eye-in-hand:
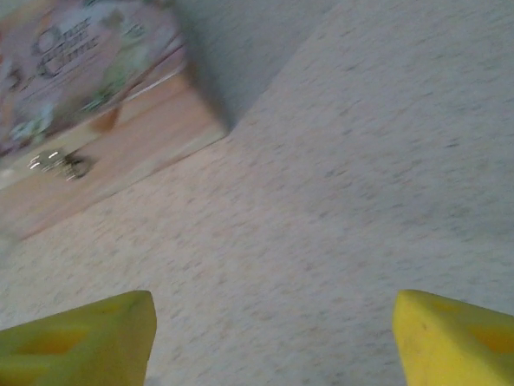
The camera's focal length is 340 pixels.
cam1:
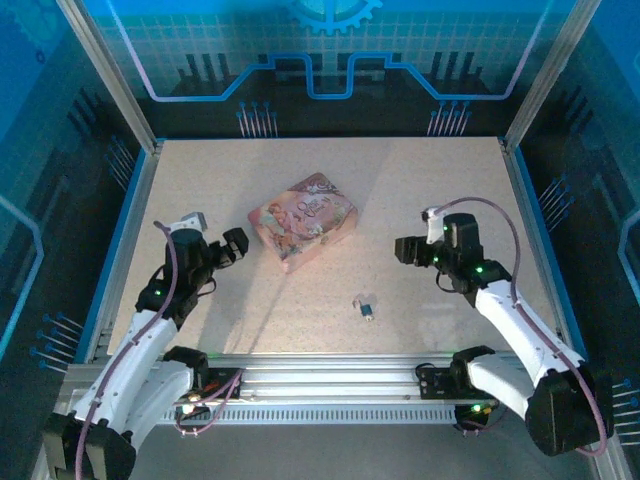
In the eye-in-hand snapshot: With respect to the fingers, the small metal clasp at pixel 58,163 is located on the left.
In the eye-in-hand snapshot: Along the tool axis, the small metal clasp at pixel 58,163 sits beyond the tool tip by 156 millimetres.
